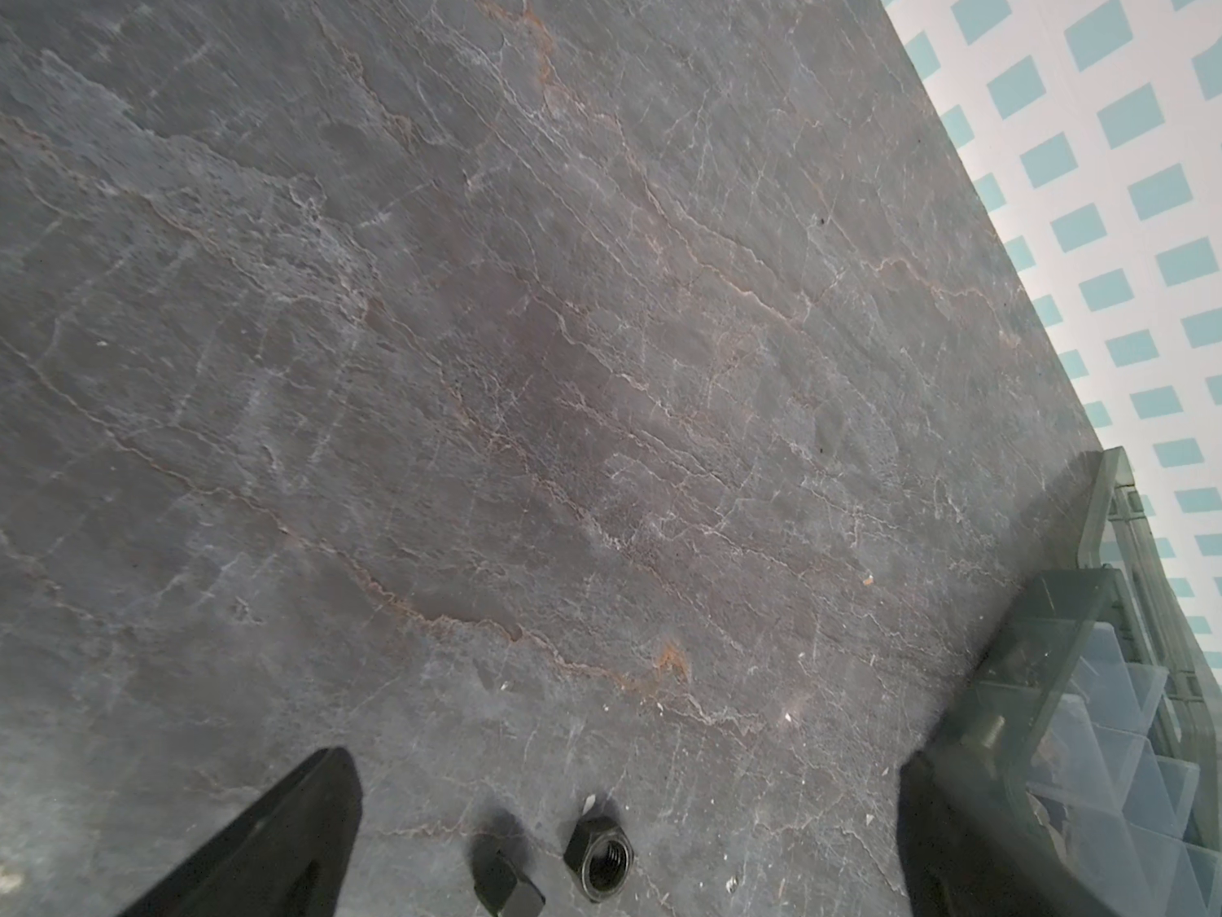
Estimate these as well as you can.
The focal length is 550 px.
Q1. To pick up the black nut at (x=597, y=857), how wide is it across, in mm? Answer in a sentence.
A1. The breadth of the black nut at (x=597, y=857) is about 21 millimetres.

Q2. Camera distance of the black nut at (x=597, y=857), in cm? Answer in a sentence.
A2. The black nut at (x=597, y=857) appears at a camera distance of 19.4 centimetres.

